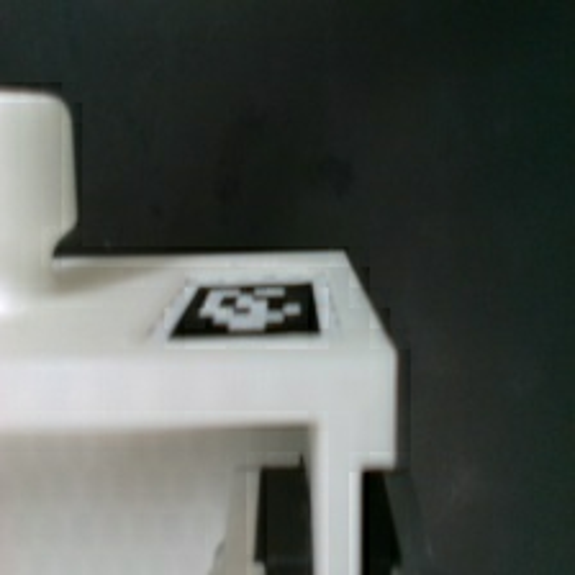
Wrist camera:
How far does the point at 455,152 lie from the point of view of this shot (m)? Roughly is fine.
About 0.12 m.
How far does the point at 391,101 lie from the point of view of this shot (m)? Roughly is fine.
About 0.12 m.
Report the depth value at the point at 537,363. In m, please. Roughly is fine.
About 0.14 m.
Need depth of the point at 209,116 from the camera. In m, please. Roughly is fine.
About 0.12 m.
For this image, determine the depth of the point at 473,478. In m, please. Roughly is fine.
About 0.14 m.
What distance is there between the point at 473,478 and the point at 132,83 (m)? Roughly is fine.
About 0.13 m.
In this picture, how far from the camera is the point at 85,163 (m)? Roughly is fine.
About 0.13 m.
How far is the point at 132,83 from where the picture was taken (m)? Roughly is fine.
About 0.12 m.
